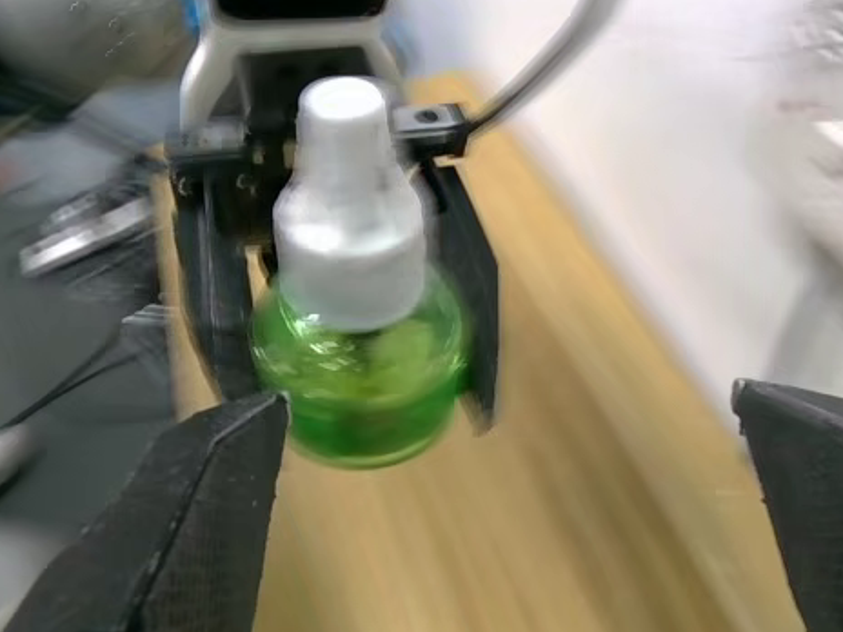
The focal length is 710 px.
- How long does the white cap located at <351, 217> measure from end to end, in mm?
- 47mm
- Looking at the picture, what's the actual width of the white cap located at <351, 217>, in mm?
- 27mm
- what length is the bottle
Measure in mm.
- 66mm
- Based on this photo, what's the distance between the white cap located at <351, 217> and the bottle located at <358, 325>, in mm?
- 24mm
